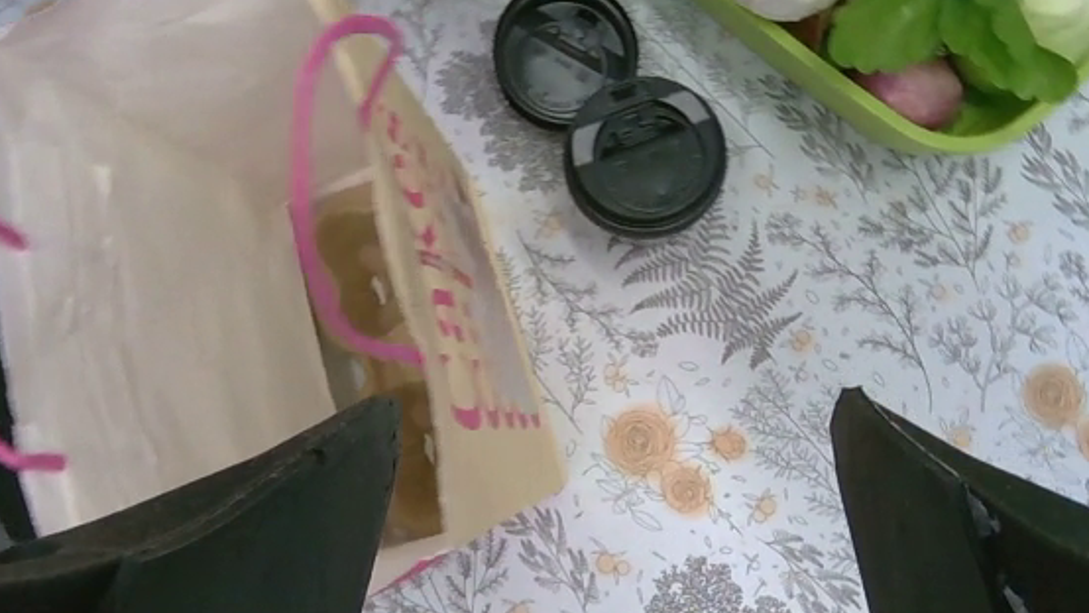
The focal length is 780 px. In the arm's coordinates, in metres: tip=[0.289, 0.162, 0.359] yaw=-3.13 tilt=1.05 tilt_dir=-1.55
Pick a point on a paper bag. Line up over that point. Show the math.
Paper bag: at (162, 348)
Going straight down, the gripper lands at: (629, 438)
Offset right in the image ~ -0.191 m
Offset up in the image ~ 0.032 m
Image right, in the arm's axes = (cos(yaw), sin(yaw)) = (cos(-3.13), sin(-3.13)) = (-1.000, -0.012)
Image up, in the arm's axes = (-sin(yaw), cos(yaw)) = (0.012, -1.000)
Move = offset right * image right + offset up * image up = -0.191 * (-1.000, -0.012) + 0.032 * (0.012, -1.000) = (0.191, -0.030) m
Target = tip + move = (0.289, 0.162) + (0.191, -0.030) = (0.480, 0.132) m
Distance to move = sqrt(0.191**2 + (-0.030)**2) = 0.193 m
Already lined up (within 0.02 m)? 0.193 >= 0.02, so no
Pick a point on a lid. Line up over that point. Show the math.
Lid: at (647, 148)
Going straight down, the gripper lands at: (629, 438)
Offset right in the image ~ 0.010 m
Offset up in the image ~ 0.152 m
Image right, in the arm's axes = (cos(yaw), sin(yaw)) = (cos(-3.13), sin(-3.13)) = (-1.000, -0.012)
Image up, in the arm's axes = (-sin(yaw), cos(yaw)) = (0.012, -1.000)
Move = offset right * image right + offset up * image up = 0.010 * (-1.000, -0.012) + 0.152 * (0.012, -1.000) = (-0.008, -0.152) m
Target = tip + move = (0.289, 0.162) + (-0.008, -0.152) = (0.281, 0.010) m
Distance to move = sqrt((-0.008)**2 + (-0.152)**2) = 0.152 m
Already lined up (within 0.02 m)? 0.152 >= 0.02, so no
